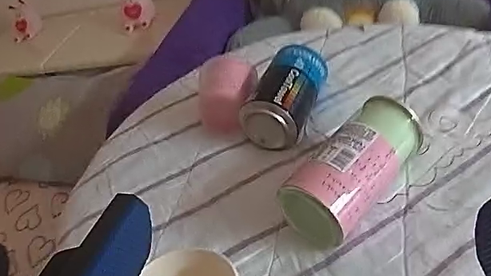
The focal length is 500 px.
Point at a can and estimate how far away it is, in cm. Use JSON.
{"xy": [273, 119], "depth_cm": 47.7}
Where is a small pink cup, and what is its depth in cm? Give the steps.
Position in the image: (229, 79)
Edge pixels: (217, 131), (232, 56)
Size in pixels = sqrt((232 - 217)^2 + (131 - 56)^2) = 76 px
Real size ≈ 8.5 cm
Depth = focal length * real size / size in pixels = 500 * 8.5 / 76 = 55.9 cm
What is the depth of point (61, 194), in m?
1.13
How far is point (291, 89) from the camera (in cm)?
49.6
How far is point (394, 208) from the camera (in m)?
0.41
